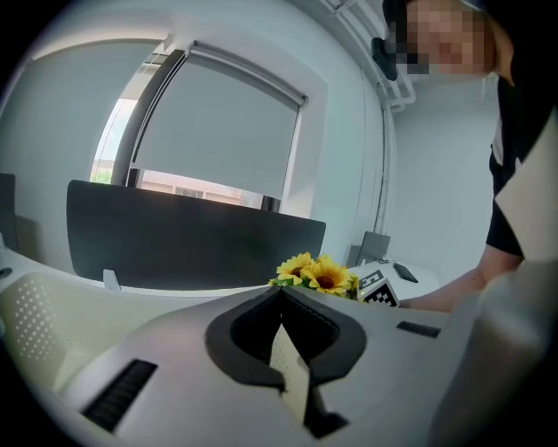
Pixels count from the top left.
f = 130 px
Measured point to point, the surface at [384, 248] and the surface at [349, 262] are 22.4 inches apart.
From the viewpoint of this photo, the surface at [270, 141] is 23.9 inches away.
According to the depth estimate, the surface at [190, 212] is 10.1 inches from the camera.
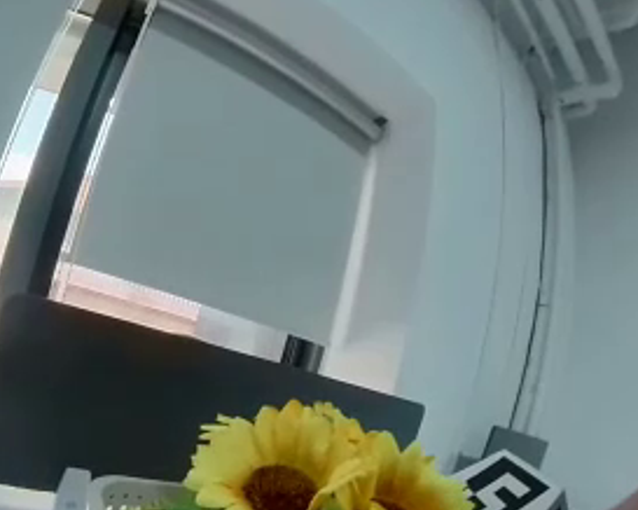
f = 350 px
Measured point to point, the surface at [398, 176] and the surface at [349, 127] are 7.7 inches apart.
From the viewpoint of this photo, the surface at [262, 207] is 32.7 inches away.
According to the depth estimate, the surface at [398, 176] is 40.7 inches from the camera.
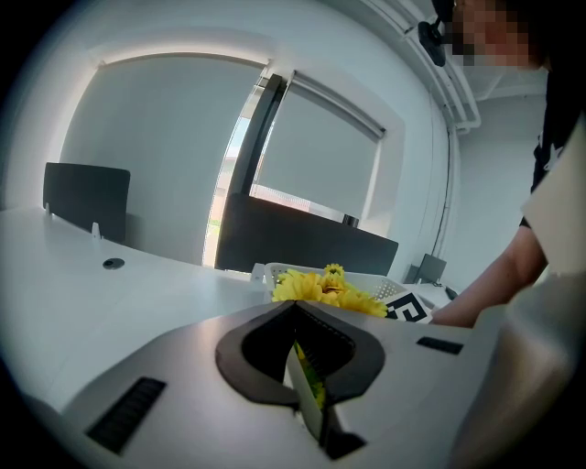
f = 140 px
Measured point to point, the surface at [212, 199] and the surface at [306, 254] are 17.0 inches apart.
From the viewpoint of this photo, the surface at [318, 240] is 18.4 inches away.
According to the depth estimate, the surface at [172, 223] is 18.6 inches from the camera.
